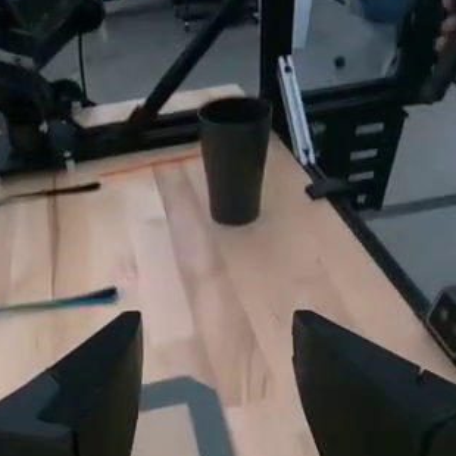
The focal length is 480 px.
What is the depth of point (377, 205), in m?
0.835
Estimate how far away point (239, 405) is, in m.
0.379
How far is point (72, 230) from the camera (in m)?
0.572
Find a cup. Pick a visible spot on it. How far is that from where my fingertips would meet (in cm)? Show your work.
Where the fingertips would meet: at (221, 336), depth: about 11.0 cm
Cup: at (234, 159), depth: about 49.1 cm
Ahead = object depth - fingertip depth = 49.1 - 11.0 = 38.1 cm
Right of the fingertips: about 4.9 cm
Down from the fingertips: about -11.5 cm
Distance = sqrt(ahead^2 + right^2 + down^2) = sqrt(38.1^2 + 4.9^2 + (-11.5)^2) = 40.1 cm
